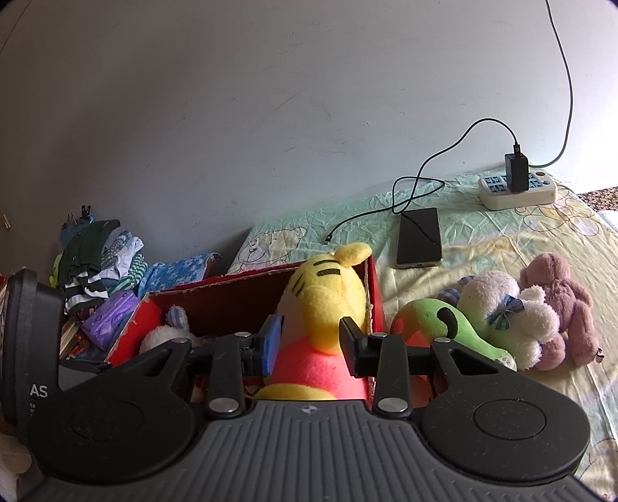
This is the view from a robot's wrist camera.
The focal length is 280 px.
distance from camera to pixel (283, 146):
24 in
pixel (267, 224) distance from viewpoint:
27 in
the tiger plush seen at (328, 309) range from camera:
6 in
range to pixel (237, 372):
3 in
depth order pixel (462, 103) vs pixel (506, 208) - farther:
Pixel (462, 103)
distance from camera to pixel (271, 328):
4 in
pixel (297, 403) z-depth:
2 in
